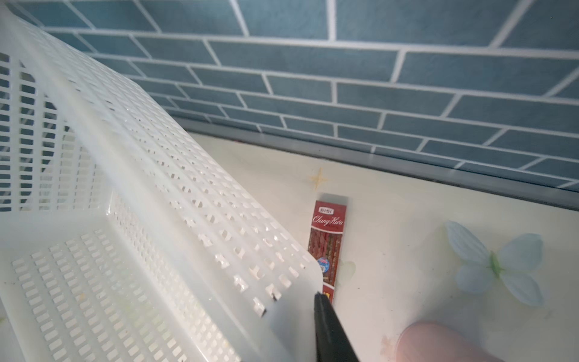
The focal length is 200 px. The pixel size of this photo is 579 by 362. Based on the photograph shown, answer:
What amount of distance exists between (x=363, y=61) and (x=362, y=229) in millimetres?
208

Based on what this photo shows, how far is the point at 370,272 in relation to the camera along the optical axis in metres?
0.29

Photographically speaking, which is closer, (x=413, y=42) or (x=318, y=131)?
(x=413, y=42)

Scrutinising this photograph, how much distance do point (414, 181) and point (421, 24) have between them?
21.1 centimetres

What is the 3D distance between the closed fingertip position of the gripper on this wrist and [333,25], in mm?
208

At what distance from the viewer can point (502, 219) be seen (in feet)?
0.92

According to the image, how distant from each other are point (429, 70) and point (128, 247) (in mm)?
388

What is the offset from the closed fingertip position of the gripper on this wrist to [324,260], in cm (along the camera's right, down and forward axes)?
(4.6, 4.8, 19.5)

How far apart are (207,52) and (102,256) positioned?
0.28 meters

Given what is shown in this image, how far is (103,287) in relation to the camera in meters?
0.23

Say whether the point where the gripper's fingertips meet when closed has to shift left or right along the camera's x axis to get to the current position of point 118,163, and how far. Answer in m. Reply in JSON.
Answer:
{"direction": "left", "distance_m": 0.071}

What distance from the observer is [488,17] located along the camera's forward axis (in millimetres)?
139

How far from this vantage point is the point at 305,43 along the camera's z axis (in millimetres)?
209

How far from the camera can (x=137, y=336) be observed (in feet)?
0.68

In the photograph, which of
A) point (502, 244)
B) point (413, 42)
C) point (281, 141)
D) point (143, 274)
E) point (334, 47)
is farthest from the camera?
point (281, 141)

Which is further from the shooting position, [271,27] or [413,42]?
[271,27]

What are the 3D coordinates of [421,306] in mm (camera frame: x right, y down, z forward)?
(169, 145, 266)

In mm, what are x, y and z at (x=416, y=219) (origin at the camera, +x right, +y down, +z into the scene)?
(182, 45, 300)

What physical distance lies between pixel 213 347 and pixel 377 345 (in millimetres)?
202

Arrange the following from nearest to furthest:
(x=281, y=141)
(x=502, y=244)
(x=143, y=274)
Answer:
(x=143, y=274) < (x=502, y=244) < (x=281, y=141)

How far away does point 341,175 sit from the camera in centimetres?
34.0

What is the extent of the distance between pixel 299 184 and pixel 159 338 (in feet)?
0.83

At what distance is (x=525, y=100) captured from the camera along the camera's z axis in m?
0.18

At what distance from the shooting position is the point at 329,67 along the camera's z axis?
8.79 inches

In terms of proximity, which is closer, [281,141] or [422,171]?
[422,171]

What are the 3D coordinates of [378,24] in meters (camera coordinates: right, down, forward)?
(0.071, -0.125, 0.168)

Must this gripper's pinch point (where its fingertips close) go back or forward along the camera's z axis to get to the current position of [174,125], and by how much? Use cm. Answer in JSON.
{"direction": "forward", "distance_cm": 4.6}
